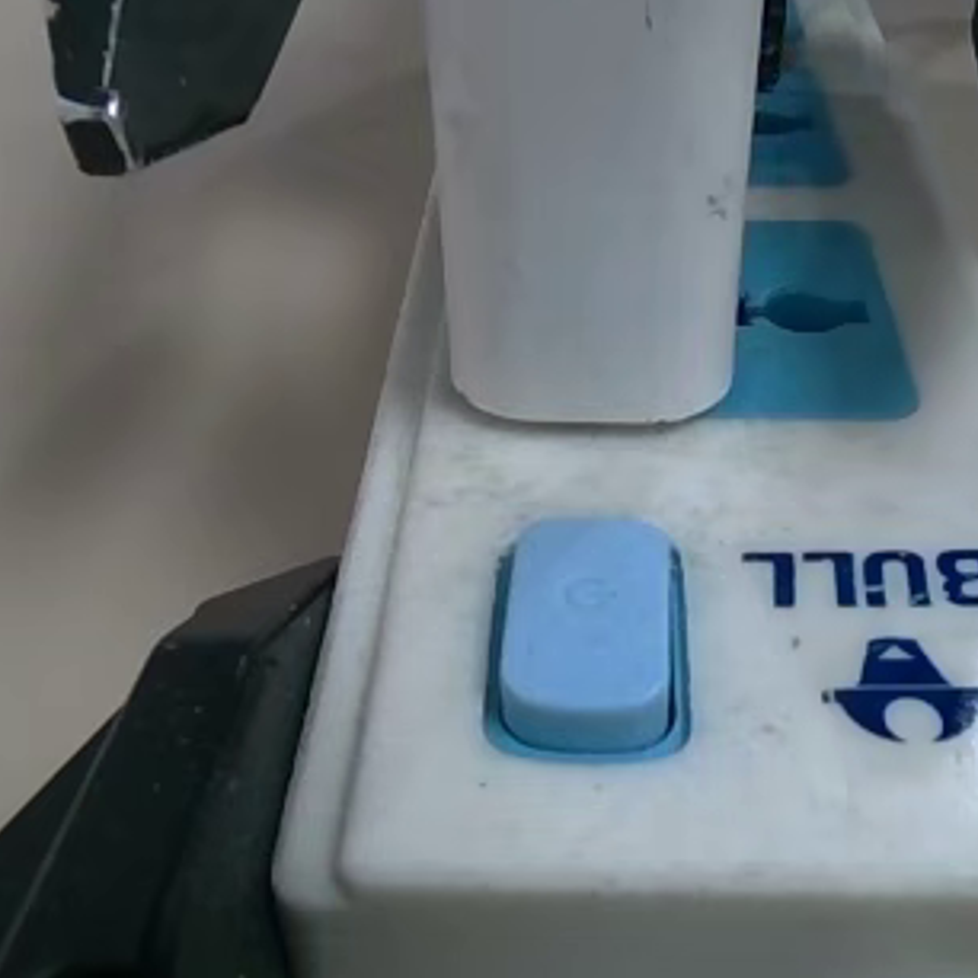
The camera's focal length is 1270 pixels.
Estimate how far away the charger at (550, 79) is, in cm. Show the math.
Physical span ≈ 2.2 cm
Opposite edges: (429, 79), (755, 79)
Span in the image = 755 − 429 = 326 px
Depth = focal length × physical span / span in the image = 1270 × 2.2 / 326 = 8.6 cm
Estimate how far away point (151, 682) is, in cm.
7.7
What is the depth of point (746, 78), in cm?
8.6
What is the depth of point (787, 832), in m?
0.076
